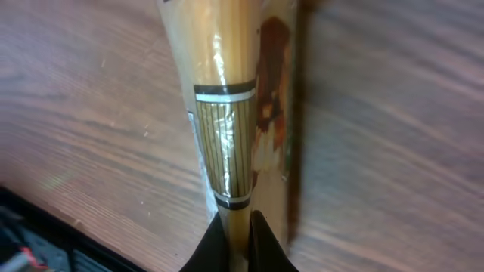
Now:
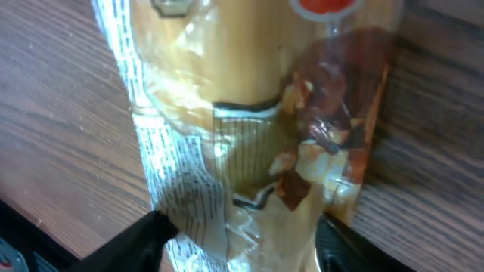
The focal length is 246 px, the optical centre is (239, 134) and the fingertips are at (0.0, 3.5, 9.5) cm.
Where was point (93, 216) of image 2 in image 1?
[142, 212]
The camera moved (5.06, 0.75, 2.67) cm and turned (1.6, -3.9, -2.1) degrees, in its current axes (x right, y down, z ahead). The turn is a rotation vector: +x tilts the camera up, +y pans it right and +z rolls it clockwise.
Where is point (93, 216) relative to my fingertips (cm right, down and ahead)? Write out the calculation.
Same point in image 1: (142, 212)
Lens distortion: small
Without the rotation = (142, 212) rotated by (-1.6, 3.9, 2.1) degrees = (157, 214)
Parallax in x = 157 - 93 = 64 px
Pixels from centre = 157 - 239 = -82 px
Depth = (focal length × move right - pixels from centre × move ahead) / parallax = (246 × 5.06 - (-82) × 2.67) / 64 = (1244.76 - (-218.94)) / 64 = 1463.7 / 64 = 22.9 cm
Right of the camera ≈ -13.8 cm
Down from the camera ≈ 7.7 cm
From the fingertips = (right, down, depth) - fingertips = (-13.8, 7.7, 22.9) - (0.0, 3.5, 9.5) = (-13.8, 4.2, 13.4) cm
Would the fingertips close on that exact spot? no
